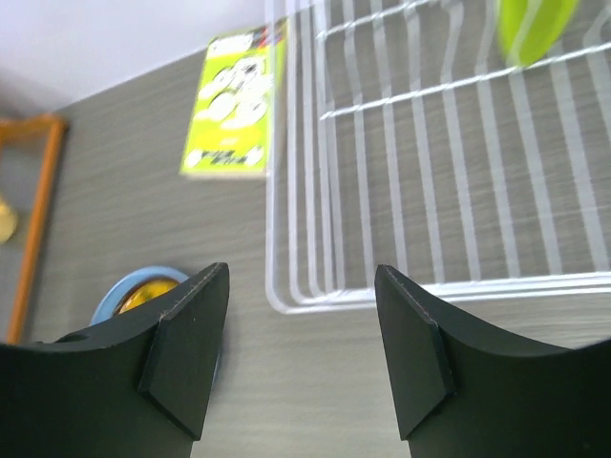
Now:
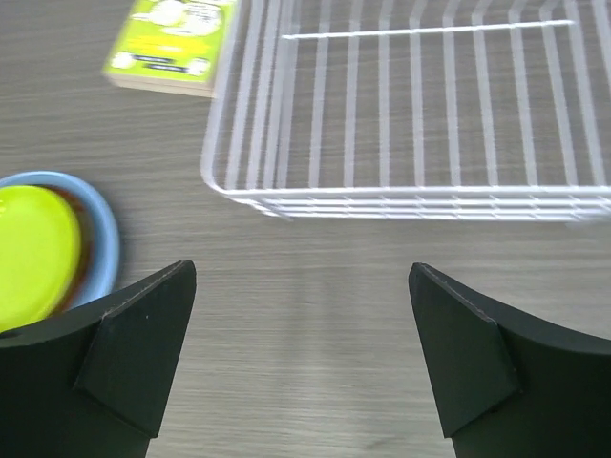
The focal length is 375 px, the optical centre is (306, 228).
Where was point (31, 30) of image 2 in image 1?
[122, 138]
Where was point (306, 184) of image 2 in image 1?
[363, 252]
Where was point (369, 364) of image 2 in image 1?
hidden
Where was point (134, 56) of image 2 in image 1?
[202, 153]
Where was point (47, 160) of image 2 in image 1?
[151, 251]
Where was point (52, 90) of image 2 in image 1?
[145, 189]
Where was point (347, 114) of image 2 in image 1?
[392, 178]
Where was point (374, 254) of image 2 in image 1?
hidden
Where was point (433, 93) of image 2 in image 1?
[475, 144]
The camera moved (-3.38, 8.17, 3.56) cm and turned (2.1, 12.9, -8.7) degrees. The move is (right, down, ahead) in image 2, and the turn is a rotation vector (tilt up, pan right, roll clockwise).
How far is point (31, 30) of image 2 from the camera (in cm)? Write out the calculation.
Match in image 1: (122, 138)
Lens distortion: small
Corrected for the turn = (122, 138) rotated by (-2.1, -12.9, 8.7) degrees = (23, 103)
Disparity in y = 103 - 30 = 73 px
Pixels from centre = 103 - 228 = -125 px
Depth = (focal length * move down - pixels from centre * move ahead) / disparity = (375 * 8.17 - (-125) * 3.56) / 73 = (3063.75 - (-445)) / 73 = 3508.75 / 73 = 48.1 cm
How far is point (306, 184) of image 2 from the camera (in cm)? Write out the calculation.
Match in image 1: (363, 252)
Lens distortion: small
Corrected for the turn = (363, 252) rotated by (-2.1, -12.9, 8.7) degrees = (273, 268)
Disparity in y = 268 - 184 = 84 px
Pixels from centre = 268 - 228 = 40 px
Depth = (focal length * move down - pixels from centre * move ahead) / disparity = (375 * 8.17 - 40 * 3.56) / 84 = (3063.75 - 142.4) / 84 = 2921.35 / 84 = 34.8 cm
